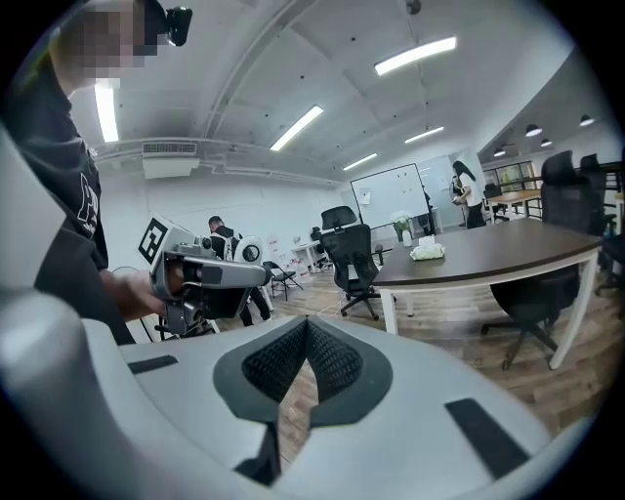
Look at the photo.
Query: What is the Euclidean distance between the pack seen at (426, 252) and the surface at (334, 245)?
A) 0.28 m
B) 0.41 m
C) 0.91 m
D) 0.61 m
Result: C
Query: Find the depth of the pack seen at (426, 252).
A) 0.67 m
B) 0.94 m
Result: A
Query: Along the viewing direction, how far away is the surface at (304, 166)?
A) 4.51 m
B) 1.54 m
C) 2.63 m
Result: A
